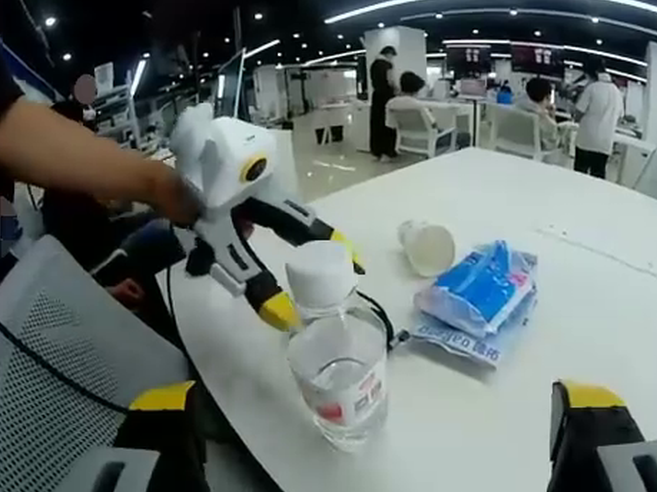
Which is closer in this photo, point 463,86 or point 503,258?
point 503,258

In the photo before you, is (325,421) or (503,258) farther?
(503,258)

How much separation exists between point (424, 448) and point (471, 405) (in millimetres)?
61

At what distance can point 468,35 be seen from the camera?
4225mm

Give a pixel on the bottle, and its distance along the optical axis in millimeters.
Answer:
(337, 368), 155 millimeters

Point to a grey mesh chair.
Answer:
[17,394]

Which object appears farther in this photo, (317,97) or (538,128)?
(317,97)

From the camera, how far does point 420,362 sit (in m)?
0.28

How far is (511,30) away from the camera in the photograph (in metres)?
3.72

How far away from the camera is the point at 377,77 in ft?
10.89

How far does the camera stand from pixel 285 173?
2147 mm

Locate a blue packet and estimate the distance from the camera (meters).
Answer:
[484,289], 0.298 meters

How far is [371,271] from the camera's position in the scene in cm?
43.1

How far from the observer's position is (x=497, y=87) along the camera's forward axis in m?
3.19

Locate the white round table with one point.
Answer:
(654,349)

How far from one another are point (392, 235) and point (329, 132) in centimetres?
507.5

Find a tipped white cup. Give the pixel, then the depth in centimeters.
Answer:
[425, 246], 38.2 centimeters

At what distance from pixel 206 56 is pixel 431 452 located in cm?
677.6

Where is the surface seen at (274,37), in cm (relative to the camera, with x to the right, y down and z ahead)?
(-124.8, -413.1, 495.3)

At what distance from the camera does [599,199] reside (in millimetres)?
560

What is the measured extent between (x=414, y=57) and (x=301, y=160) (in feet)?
10.14

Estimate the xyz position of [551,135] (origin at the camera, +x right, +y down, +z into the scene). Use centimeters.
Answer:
(165.5, -88.4, 173.1)
